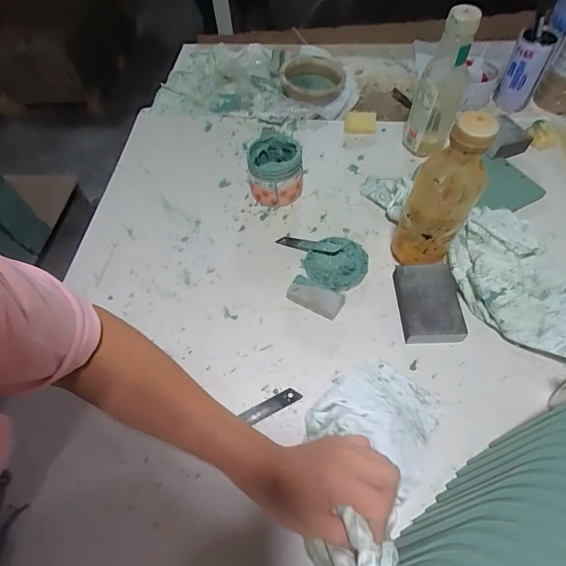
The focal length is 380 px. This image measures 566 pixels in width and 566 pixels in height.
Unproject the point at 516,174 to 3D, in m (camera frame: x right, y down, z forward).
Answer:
(0.361, -0.168, 0.581)

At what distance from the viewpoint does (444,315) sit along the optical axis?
45.1cm

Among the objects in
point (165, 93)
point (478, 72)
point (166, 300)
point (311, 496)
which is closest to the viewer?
point (311, 496)

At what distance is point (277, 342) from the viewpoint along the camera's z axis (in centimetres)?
47.1

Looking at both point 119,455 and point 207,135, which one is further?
point 207,135

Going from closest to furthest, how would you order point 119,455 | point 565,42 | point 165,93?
point 119,455, point 565,42, point 165,93

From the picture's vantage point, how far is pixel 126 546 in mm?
368

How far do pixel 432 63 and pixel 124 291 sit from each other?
552 mm

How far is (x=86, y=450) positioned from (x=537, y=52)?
2.936 feet

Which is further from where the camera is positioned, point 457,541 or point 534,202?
point 534,202

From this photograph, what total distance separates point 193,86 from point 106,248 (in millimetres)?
444

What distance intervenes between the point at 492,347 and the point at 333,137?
0.42 metres

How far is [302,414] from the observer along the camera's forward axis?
0.42m

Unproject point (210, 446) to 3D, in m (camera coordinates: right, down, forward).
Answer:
(-0.066, 0.147, 0.339)

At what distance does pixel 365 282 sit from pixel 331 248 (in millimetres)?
66

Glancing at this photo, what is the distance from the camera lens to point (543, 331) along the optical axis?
1.435 ft

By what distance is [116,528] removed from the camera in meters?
0.38

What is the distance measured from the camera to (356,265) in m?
0.50

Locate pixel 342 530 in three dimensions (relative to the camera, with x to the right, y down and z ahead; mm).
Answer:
(49, 202, 307)

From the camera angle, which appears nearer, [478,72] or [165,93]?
[478,72]

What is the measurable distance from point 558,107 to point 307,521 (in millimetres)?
835

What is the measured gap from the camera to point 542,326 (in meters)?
0.44

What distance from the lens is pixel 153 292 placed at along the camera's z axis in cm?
52.4
